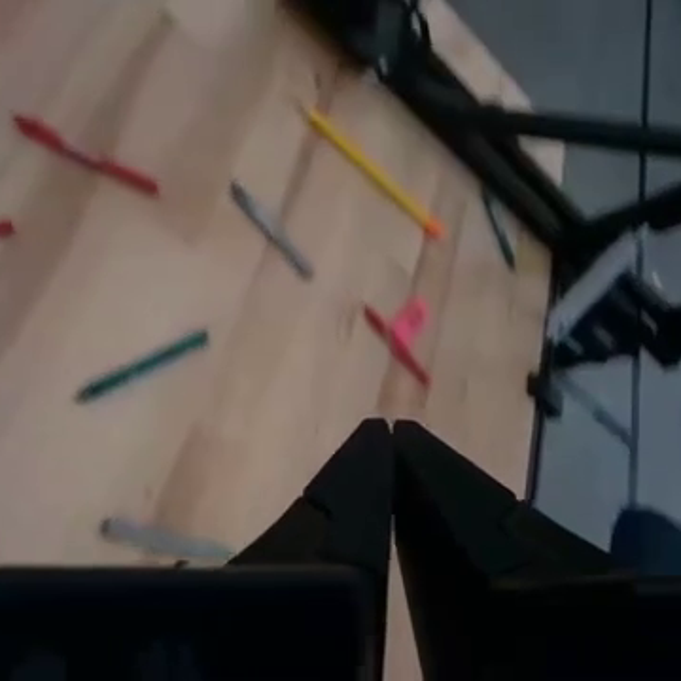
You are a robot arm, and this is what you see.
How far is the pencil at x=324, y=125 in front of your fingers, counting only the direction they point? Approximately 43.7 centimeters.
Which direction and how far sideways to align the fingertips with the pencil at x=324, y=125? Left: 2.4 centimeters.
